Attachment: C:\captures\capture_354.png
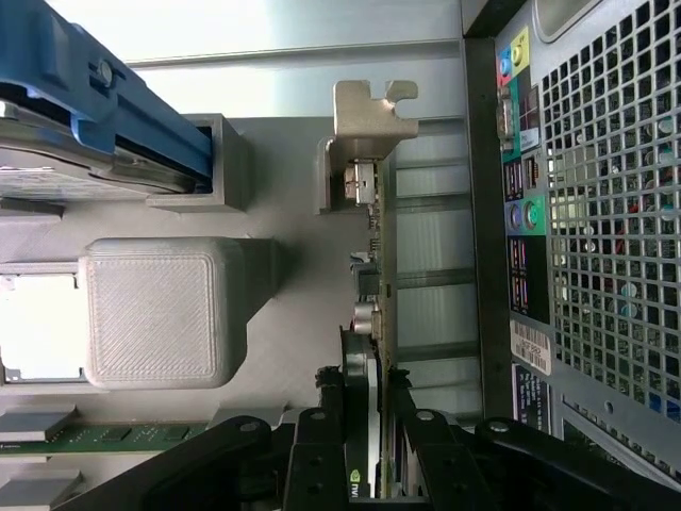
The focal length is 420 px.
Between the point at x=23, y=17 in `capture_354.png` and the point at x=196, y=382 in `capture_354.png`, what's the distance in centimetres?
6.6
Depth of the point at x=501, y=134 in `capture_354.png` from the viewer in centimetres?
19.3
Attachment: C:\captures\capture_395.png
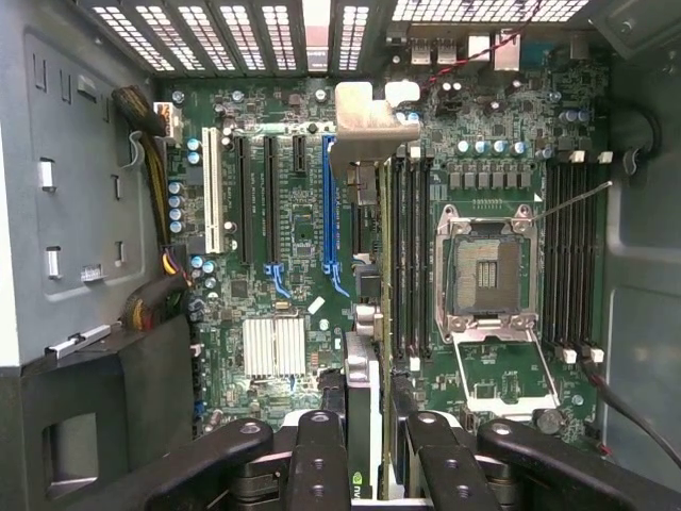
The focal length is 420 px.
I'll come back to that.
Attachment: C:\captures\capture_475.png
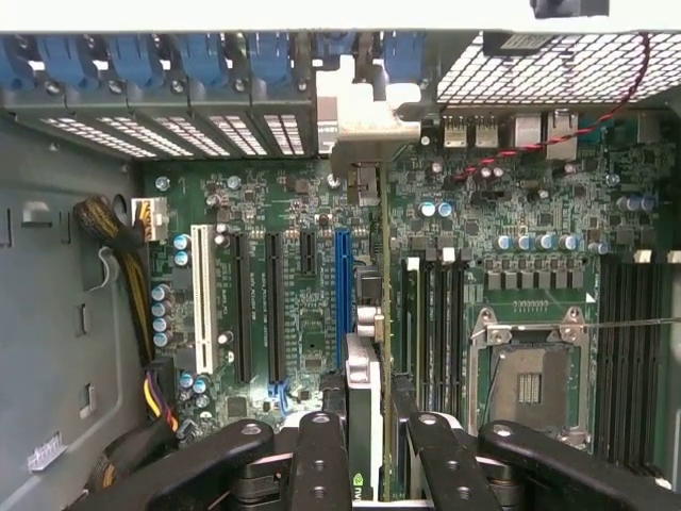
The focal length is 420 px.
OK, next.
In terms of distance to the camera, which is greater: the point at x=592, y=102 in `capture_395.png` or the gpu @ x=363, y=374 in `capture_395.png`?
point at x=592, y=102 in `capture_395.png`
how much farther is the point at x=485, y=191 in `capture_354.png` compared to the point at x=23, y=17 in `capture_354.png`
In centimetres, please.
13.8
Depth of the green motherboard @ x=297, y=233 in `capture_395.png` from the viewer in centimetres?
30.2
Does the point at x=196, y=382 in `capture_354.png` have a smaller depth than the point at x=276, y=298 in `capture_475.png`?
Yes.
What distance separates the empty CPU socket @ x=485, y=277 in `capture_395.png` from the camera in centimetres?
30.8
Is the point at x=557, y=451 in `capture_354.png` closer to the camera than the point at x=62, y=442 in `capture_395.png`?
Yes.
